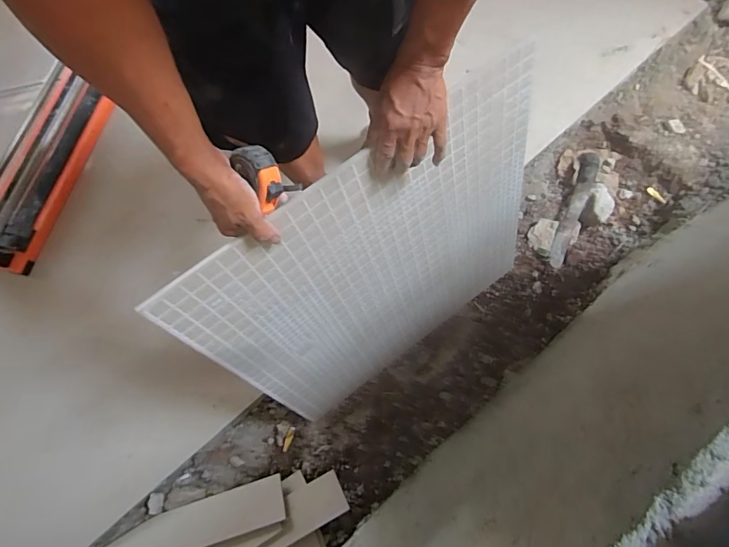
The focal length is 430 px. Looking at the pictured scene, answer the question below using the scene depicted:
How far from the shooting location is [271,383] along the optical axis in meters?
0.727

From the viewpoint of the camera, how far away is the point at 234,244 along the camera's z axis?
489 mm

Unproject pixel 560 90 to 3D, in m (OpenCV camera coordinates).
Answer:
(0.520, -0.485, 1.152)

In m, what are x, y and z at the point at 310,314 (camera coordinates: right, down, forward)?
(-0.083, 0.063, 0.663)

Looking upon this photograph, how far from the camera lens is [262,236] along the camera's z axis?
0.489 m

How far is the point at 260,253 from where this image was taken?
0.524 metres

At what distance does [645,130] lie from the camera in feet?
3.712

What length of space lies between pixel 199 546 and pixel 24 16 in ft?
2.976

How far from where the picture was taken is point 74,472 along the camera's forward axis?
88.5 cm

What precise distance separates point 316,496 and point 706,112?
1.360 meters

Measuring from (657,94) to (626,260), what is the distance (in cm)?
48.0

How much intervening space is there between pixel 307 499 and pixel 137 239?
0.716m

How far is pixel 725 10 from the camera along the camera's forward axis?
3.976 feet

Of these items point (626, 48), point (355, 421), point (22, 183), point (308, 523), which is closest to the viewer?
point (308, 523)

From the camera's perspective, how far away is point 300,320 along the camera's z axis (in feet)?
2.156

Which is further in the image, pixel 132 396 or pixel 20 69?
pixel 20 69

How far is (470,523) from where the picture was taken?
42.7 centimetres

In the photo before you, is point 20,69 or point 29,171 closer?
point 29,171

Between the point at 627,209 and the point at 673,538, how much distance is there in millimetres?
1090

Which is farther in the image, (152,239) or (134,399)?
(152,239)

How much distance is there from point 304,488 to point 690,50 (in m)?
1.479

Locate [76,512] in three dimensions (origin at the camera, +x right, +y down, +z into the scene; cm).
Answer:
(-57.4, 47.7, 86.8)

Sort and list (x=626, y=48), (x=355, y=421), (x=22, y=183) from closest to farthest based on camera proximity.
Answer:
(x=355, y=421) < (x=22, y=183) < (x=626, y=48)
